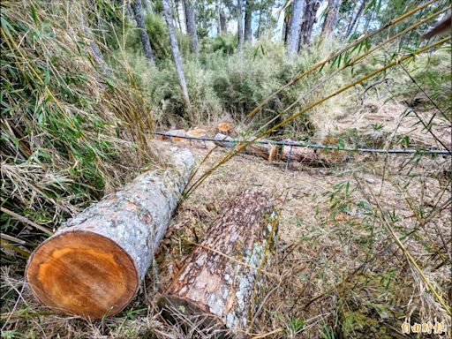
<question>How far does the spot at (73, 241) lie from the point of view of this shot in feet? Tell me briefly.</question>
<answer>Depth: 4.1 feet.</answer>
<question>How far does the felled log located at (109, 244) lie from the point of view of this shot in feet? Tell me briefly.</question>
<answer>Depth: 4.1 feet.</answer>
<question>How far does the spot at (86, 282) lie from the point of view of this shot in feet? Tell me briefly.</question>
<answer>Depth: 4.3 feet.</answer>
